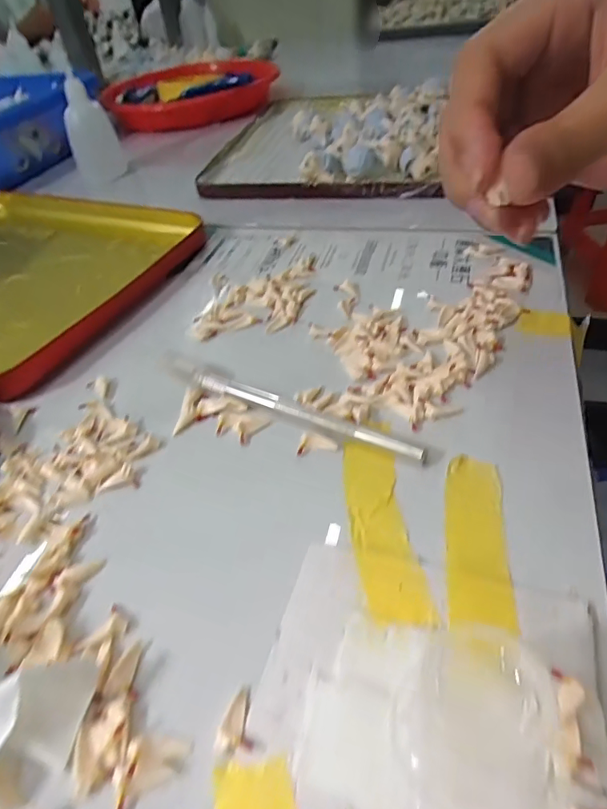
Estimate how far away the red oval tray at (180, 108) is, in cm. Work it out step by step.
Edge pixels: (100, 103), (278, 77)
Physical size across the line of sight ≈ 22.4 cm
Size in pixels = √((278 - 100)² + (103 - 77)²) = 180 px
Focal length ≈ 510 px
Depth = focal length · physical size / size in pixels = 510 · 22.4 / 180 = 63.5 cm
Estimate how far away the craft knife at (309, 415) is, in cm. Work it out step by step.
Edge pixels: (167, 365), (427, 461)
Physical size across the line of sight ≈ 12.5 cm
Size in pixels = √((427 - 167)² + (461 - 365)²) = 277 px
Depth = focal length · physical size / size in pixels = 510 · 12.5 / 277 = 23.0 cm
